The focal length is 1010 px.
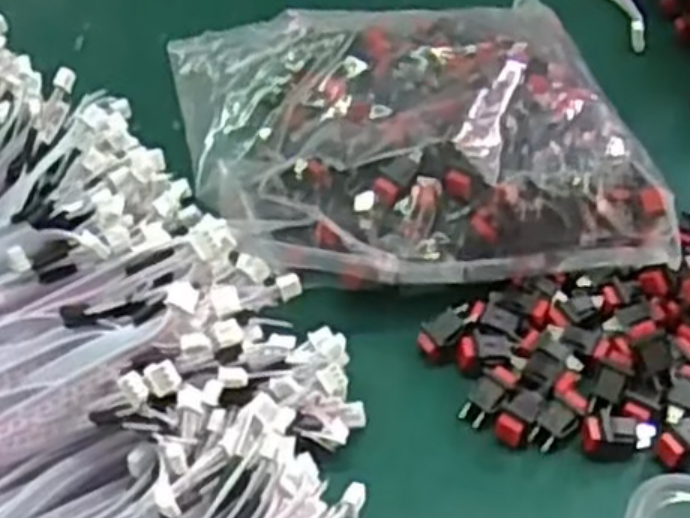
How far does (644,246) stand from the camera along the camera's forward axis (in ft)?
1.352

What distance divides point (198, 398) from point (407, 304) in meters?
0.112

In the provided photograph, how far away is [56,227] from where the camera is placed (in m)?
0.390

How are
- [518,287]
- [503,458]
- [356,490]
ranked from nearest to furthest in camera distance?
1. [356,490]
2. [503,458]
3. [518,287]

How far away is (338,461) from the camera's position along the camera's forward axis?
1.208 ft

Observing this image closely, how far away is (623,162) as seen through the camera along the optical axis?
0.410 m

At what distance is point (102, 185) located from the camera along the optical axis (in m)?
0.418

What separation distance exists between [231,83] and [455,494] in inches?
8.65

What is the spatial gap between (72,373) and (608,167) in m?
0.222

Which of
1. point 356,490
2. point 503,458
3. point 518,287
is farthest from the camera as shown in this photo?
point 518,287

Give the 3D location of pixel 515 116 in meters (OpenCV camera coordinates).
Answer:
(0.071, -0.060, 0.421)

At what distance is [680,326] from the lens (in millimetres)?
397

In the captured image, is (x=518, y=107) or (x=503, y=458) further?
(x=518, y=107)

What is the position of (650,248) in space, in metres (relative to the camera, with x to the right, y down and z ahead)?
(0.125, -0.004, 0.410)

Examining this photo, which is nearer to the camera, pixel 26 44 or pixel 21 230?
pixel 21 230

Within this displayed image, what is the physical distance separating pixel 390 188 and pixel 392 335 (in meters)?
0.060

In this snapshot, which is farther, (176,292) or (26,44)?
(26,44)

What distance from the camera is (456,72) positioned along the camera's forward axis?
0.445m

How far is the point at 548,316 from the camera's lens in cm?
40.4

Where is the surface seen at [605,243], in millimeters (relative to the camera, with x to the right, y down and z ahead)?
(108, -6, 413)

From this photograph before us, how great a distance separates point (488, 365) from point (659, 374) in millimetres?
65

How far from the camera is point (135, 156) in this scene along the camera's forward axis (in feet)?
1.399

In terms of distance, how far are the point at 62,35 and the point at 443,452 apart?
1.064ft
